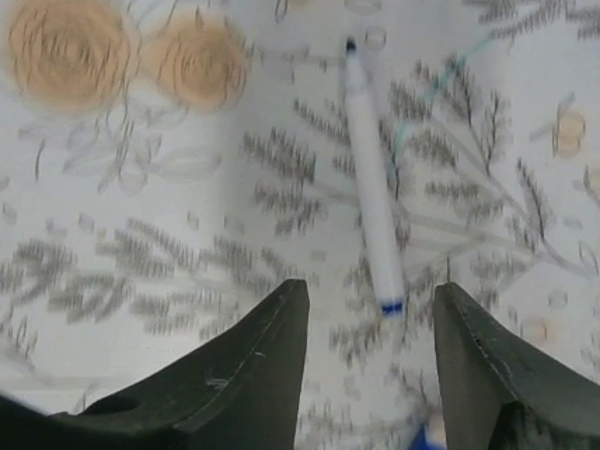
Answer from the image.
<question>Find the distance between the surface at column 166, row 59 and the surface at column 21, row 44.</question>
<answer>45 millimetres</answer>
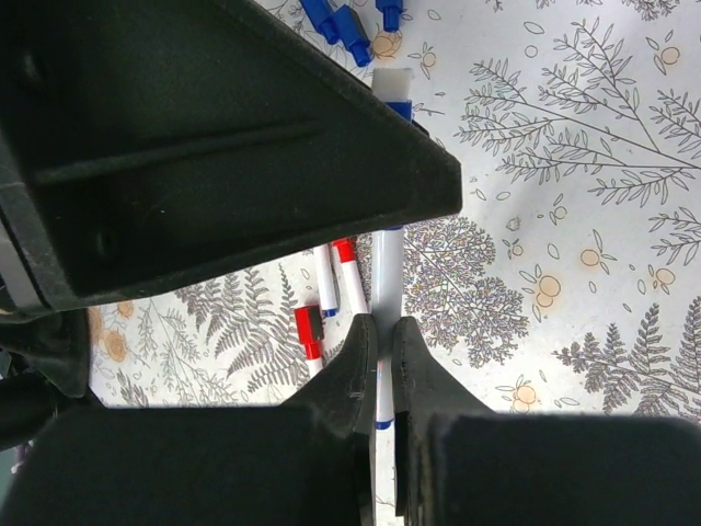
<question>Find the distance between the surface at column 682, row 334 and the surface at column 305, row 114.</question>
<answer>207 millimetres</answer>
